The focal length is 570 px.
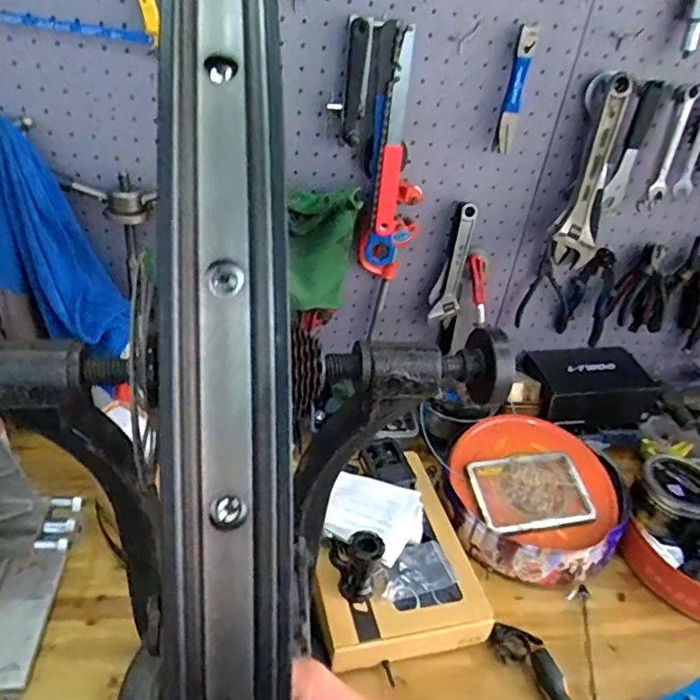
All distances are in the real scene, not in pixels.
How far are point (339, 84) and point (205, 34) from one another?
0.19 meters

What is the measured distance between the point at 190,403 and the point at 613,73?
0.91 meters

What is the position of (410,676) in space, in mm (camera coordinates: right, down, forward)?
(78, 419, 735)

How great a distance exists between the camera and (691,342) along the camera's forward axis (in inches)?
47.29

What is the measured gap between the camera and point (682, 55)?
2.695 ft

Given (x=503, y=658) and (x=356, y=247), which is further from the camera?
(x=356, y=247)

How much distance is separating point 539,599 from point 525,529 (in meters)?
0.10

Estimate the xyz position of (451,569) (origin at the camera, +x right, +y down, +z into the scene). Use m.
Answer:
(0.143, 0.308, 0.803)

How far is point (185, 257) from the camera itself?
12.4 cm

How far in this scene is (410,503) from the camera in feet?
2.78

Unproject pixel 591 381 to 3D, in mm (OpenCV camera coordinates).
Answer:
(479, 63, 1133)

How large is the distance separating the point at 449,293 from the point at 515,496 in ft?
1.20

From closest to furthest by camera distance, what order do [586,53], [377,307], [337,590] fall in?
1. [337,590]
2. [586,53]
3. [377,307]

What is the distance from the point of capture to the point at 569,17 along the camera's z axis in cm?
80.2

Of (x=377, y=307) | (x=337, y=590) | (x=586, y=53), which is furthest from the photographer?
(x=377, y=307)

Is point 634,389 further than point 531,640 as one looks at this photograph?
Yes

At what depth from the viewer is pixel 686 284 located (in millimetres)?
1111

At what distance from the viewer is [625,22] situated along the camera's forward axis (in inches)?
31.68

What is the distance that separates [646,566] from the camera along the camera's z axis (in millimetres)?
901

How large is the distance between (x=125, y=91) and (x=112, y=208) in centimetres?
16.9

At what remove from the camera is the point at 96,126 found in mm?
842

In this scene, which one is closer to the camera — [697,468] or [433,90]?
[433,90]

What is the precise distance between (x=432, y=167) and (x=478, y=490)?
1.727 ft
